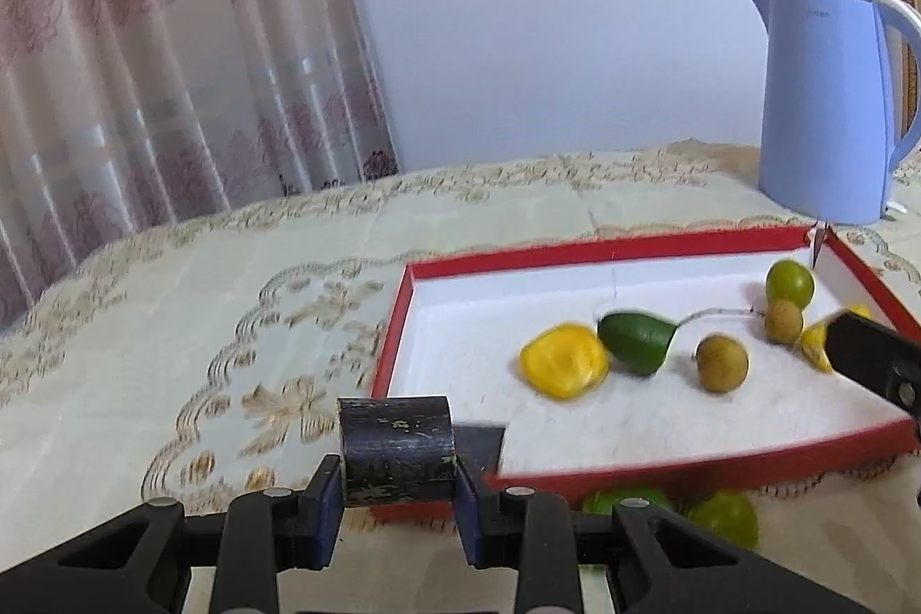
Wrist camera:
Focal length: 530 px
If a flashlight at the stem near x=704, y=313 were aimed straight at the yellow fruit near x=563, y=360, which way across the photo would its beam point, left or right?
Left
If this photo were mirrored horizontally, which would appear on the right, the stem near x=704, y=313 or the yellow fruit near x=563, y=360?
The yellow fruit
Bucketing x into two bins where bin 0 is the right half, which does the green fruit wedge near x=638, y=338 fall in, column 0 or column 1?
Column 0
